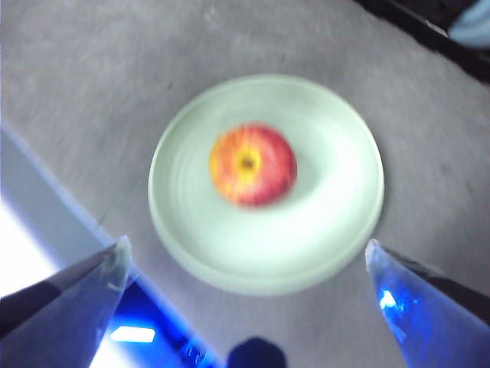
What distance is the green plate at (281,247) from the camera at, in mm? Roughly 296 millimetres
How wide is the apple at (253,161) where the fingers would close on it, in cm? Roughly 6.9 centimetres
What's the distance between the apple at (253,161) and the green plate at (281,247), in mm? Roughly 80 millimetres
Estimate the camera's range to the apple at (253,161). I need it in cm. Roughly 27.2 centimetres
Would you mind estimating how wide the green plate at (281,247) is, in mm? Roughly 204 millimetres
